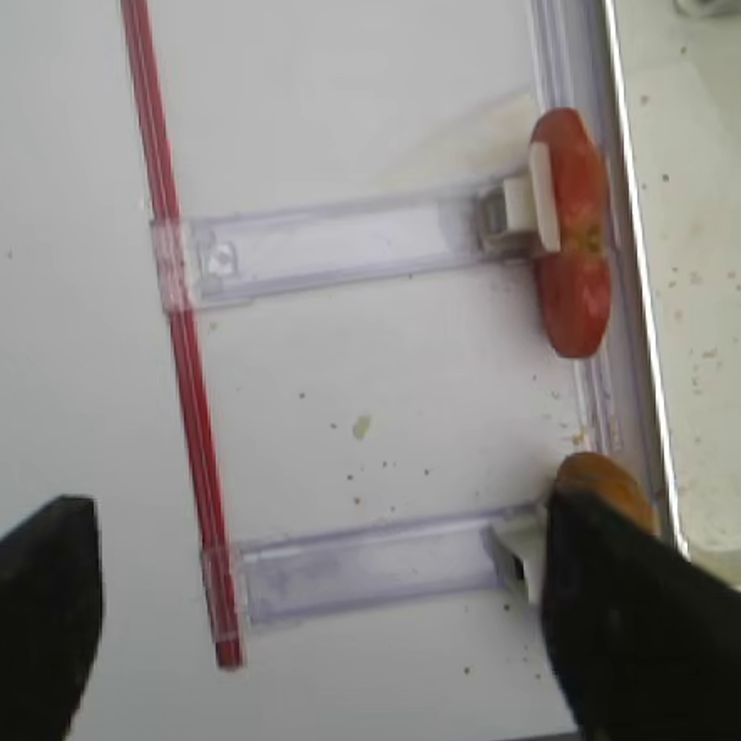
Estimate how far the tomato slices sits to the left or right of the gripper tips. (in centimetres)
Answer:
9.1 cm right
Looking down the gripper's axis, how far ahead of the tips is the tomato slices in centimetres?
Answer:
approx. 18.5 cm
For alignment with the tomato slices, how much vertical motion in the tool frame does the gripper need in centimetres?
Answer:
0.6 cm up
